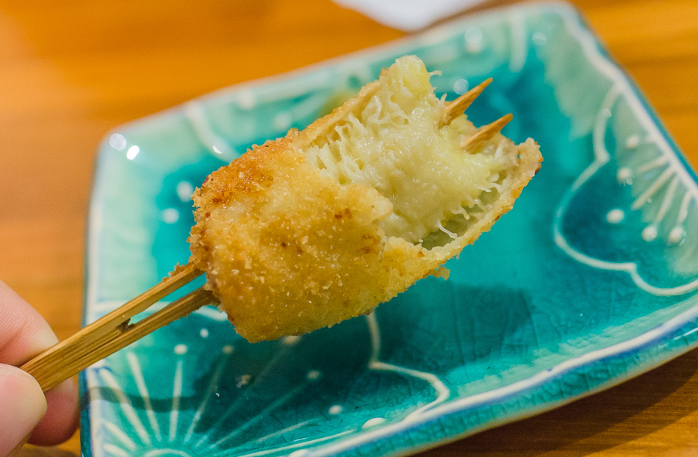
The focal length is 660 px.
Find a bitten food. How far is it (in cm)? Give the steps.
Location: (350, 206)
Opposite edges: (206, 285), (533, 141)
Size in the image = sqrt((533 - 206)^2 + (285 - 141)^2) = 357 px
True size: about 6.8 cm
Distance = focal length * true size / size in the image = 660 * 6.8 / 357 = 12.6 cm
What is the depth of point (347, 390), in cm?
13.8
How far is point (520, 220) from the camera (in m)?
0.162
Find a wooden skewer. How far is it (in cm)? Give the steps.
Location: (127, 331)
Opposite edges: (39, 379), (491, 81)
Size in the image = sqrt((491 - 39)^2 + (379 - 81)^2) = 541 px
True size: about 10.5 cm
Distance = focal length * true size / size in the image = 660 * 10.5 / 541 = 12.8 cm
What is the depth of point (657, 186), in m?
0.147
